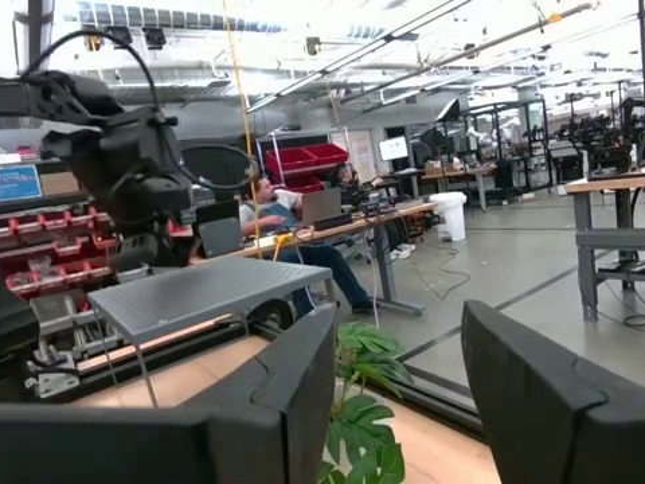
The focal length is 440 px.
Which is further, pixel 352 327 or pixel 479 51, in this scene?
pixel 479 51

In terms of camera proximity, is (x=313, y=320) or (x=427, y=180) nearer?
(x=313, y=320)

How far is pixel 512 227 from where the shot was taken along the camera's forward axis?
482.2 cm

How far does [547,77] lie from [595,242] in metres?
3.348

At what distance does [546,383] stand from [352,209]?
115.22 inches

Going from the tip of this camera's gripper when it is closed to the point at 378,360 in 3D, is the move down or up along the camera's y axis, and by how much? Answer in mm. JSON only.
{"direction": "down", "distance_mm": 79}

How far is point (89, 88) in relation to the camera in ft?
1.699

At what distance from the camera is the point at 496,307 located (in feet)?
9.288

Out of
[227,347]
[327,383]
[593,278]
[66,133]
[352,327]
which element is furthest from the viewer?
[593,278]

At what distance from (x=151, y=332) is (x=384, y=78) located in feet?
16.323

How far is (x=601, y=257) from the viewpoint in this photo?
2.637 meters

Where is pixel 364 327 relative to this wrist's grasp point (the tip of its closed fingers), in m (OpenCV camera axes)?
(0.018, 0.054, 0.264)

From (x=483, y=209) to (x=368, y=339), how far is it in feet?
18.318

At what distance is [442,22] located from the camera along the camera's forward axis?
15.123 feet

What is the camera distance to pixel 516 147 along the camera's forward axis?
196.88 inches

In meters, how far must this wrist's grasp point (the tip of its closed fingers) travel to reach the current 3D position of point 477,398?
0.026

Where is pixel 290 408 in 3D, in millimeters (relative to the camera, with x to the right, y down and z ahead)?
(-4, 23, 62)

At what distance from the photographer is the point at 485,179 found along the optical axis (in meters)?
5.369

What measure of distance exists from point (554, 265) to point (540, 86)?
99.97 inches

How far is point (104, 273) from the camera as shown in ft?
6.793

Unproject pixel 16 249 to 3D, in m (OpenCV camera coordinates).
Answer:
(-1.294, 0.032, 1.938)

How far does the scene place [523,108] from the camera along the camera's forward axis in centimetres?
488.7

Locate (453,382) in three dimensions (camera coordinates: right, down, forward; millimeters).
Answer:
(627, 670, 2035)

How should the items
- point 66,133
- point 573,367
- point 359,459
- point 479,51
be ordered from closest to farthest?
point 573,367
point 359,459
point 66,133
point 479,51

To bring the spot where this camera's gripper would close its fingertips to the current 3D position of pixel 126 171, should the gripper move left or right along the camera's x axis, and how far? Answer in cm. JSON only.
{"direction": "left", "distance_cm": 24.1}

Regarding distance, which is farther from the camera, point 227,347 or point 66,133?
point 227,347

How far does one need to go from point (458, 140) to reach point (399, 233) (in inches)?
82.08
